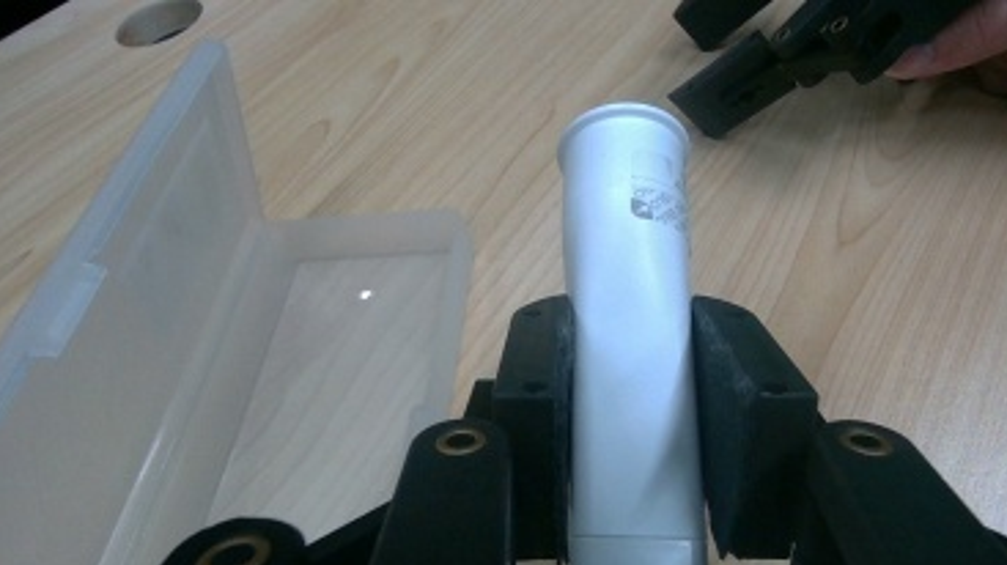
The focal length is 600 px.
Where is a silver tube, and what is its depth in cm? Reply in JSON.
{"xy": [632, 341], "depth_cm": 9.0}
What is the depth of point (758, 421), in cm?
7.3
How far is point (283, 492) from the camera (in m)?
0.174
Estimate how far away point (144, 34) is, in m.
0.343
